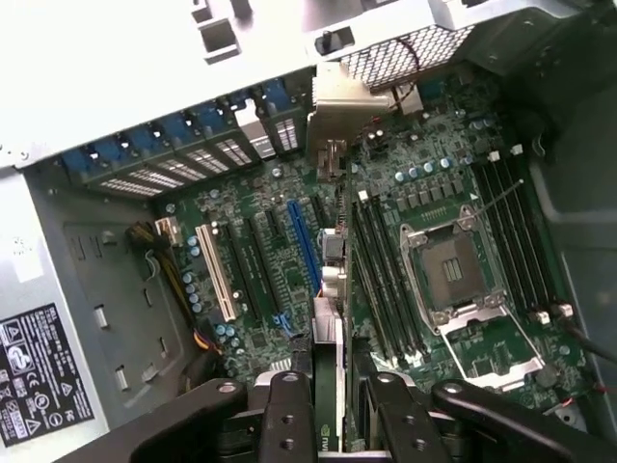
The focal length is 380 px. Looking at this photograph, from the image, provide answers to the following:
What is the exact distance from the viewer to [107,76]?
13.95 inches

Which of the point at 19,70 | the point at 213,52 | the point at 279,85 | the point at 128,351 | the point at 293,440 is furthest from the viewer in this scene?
the point at 19,70

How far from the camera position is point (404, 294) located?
331 millimetres

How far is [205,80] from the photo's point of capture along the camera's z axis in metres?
0.19

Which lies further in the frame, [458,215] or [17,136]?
[458,215]

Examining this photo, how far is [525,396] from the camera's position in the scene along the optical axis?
1.096ft

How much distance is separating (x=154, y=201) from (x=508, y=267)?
0.32 meters

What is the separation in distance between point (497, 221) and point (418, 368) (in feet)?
0.48

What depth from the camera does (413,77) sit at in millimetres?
301

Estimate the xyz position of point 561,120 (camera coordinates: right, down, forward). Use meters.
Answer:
(0.188, -0.086, 0.278)

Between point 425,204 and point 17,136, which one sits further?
point 425,204

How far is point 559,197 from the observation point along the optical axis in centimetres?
31.0

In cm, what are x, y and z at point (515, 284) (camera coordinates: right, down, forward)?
(18.1, 4.2, 32.9)

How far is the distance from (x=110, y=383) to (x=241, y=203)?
17.8 cm

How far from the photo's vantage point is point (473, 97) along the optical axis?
0.33 metres

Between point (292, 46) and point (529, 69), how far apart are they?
0.20 m

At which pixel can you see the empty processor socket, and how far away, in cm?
(453, 270), 33.3 cm

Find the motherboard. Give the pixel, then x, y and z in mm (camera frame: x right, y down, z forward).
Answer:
(433, 184), at (110, -45, 333)

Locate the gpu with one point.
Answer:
[330,338]

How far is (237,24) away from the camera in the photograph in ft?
1.15
